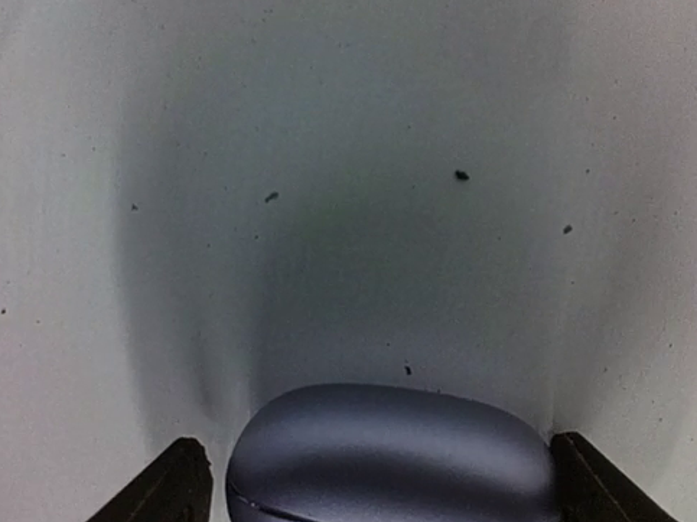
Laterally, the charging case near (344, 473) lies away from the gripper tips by 5 millimetres left.
